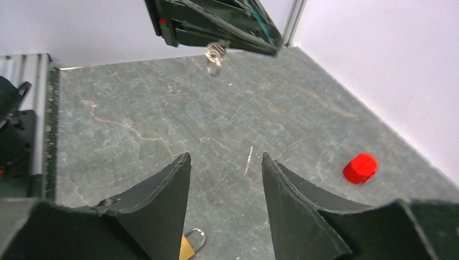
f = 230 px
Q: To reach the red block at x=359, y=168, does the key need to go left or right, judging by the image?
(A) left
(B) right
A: B
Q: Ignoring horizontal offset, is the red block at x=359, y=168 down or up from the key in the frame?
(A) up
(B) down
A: B
